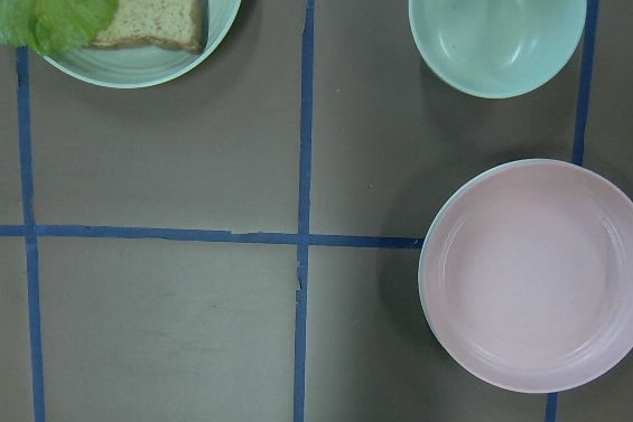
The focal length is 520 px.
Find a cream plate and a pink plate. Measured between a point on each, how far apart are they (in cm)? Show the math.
Cream plate: at (142, 66), depth ≈ 43.2 cm
Pink plate: at (539, 263), depth ≈ 47.2 cm
Gap in the image plane ≈ 38.0 cm
Depth gap = 47.2 - 43.2 = 4.0 cm
Distance = √(gap in the image plane² + depth gap²) = √(38.0² + 4.0²) = 38.2 cm
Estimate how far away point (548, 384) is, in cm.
46.7
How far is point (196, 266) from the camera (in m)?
0.469
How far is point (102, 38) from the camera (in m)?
0.416
